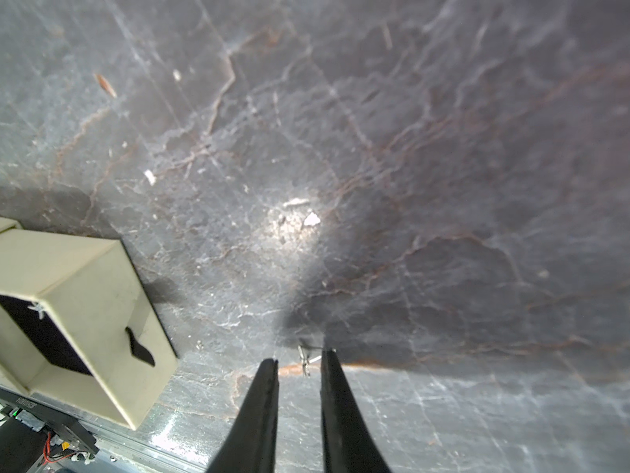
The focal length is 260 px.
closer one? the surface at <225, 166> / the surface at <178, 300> the surface at <225, 166>
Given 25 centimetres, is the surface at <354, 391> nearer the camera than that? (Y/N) Y
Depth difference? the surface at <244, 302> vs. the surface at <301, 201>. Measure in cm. 2.8 centimetres
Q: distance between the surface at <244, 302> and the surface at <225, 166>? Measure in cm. 4.9 centimetres
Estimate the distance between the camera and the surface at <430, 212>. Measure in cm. 6.3 centimetres
